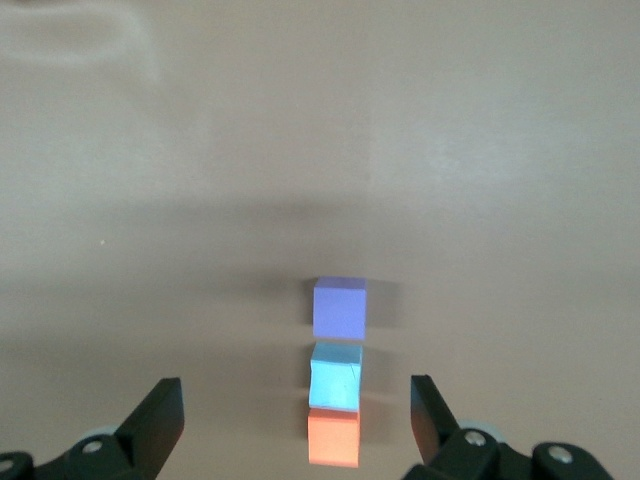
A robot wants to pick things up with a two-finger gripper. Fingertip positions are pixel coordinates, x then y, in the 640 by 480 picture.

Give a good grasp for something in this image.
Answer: [[306, 372], [368, 377]]

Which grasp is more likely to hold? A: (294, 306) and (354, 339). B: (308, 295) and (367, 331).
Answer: B

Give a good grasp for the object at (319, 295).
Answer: [[309, 303], [374, 306]]

